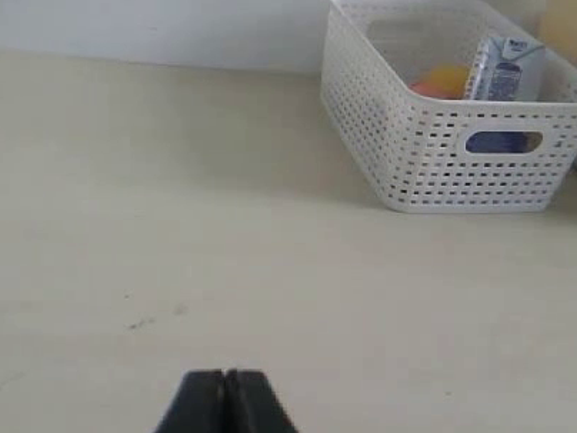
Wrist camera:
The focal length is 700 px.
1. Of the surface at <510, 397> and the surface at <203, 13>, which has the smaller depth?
the surface at <510, 397>
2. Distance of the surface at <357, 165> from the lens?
54.8cm
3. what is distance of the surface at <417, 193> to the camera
49.2cm
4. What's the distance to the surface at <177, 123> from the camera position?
56.6cm
